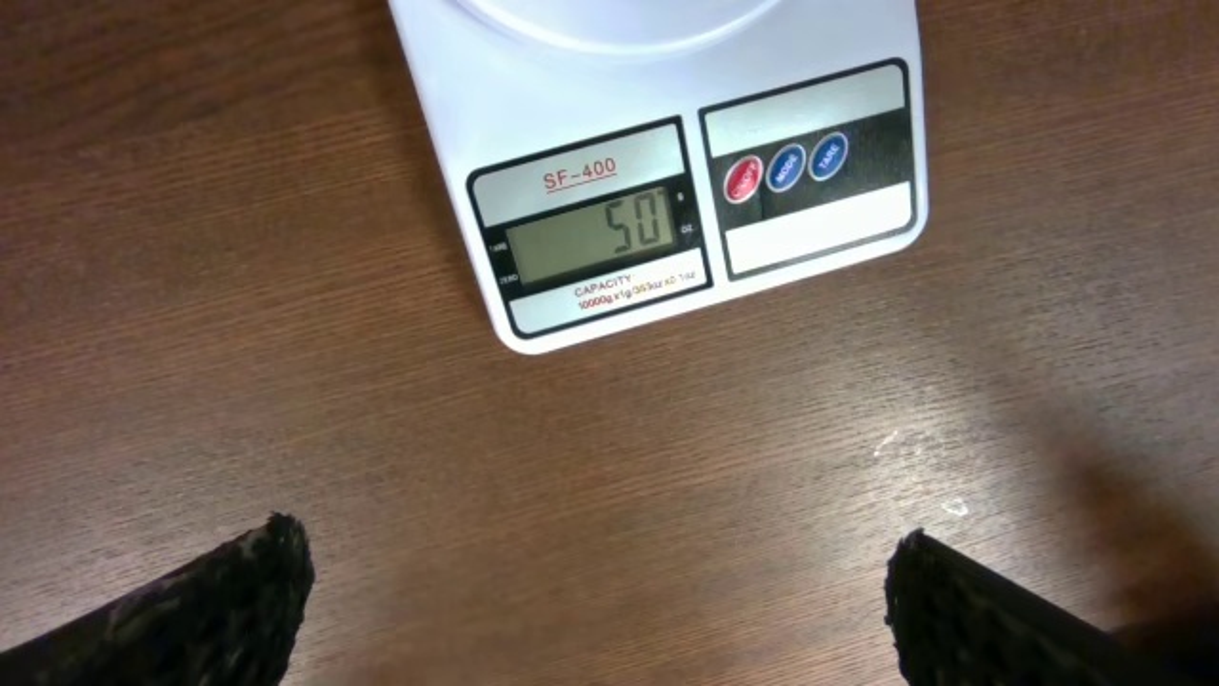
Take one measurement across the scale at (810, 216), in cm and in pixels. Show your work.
Actual span ≈ 15.5 cm
Opposite edges: (444, 177), (924, 177)
Span in pixels = 924 - 444 = 480 px
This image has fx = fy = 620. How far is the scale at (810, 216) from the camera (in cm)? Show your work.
Depth = focal length · actual span / span in pixels = 620 · 15.5 / 480 = 20.0 cm
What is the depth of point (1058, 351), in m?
0.24
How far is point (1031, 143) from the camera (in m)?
0.22
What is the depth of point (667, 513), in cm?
24.1
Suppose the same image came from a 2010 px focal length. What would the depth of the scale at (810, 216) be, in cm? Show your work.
Depth = focal length · actual span / span in pixels = 2010 · 15.5 / 480 = 64.9 cm
